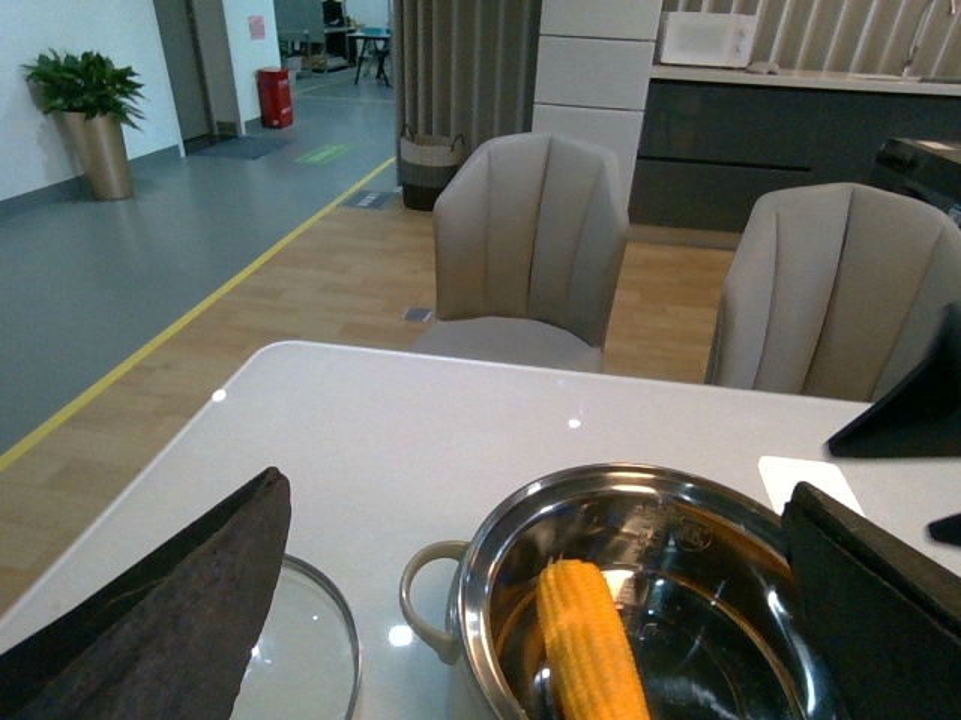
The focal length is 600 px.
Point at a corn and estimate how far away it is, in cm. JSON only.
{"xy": [586, 638], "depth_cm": 33.9}
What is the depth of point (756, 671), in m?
0.381
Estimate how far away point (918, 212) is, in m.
1.086
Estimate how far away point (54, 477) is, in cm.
171.2
